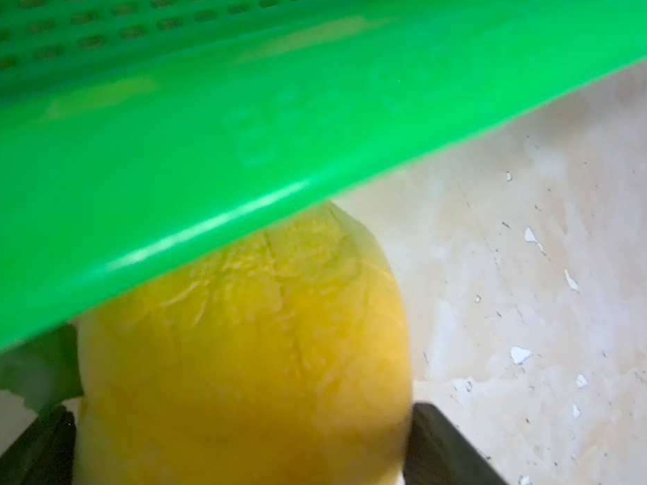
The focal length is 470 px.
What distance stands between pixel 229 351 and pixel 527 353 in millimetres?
162

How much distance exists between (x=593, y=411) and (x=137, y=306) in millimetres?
211

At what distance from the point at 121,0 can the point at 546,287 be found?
189 mm

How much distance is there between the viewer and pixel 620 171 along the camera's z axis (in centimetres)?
24.1

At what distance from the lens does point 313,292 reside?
0.080 m

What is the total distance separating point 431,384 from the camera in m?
0.180

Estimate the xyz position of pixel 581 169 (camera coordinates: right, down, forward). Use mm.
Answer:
(108, -32, 226)

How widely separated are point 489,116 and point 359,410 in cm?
4.9

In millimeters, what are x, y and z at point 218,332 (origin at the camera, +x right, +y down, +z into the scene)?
(-17, 13, 72)

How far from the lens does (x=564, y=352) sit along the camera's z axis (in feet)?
0.713

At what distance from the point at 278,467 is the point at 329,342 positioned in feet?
0.063

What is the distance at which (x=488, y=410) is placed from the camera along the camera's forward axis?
0.636ft

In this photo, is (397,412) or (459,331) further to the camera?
(459,331)

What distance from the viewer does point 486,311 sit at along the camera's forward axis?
0.637 feet

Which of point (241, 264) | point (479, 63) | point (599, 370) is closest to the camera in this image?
point (479, 63)

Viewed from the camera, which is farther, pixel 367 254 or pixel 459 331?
pixel 459 331

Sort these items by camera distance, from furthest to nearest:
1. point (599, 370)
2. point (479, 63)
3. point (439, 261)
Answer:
point (599, 370), point (439, 261), point (479, 63)

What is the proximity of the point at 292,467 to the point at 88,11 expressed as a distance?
110 millimetres

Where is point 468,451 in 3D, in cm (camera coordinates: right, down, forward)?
(2.3, 3.2, 9.1)

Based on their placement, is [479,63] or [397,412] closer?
[479,63]

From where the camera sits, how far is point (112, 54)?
0.371 feet

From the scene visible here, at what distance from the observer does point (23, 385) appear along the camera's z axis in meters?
0.109

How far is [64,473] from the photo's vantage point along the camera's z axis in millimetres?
86
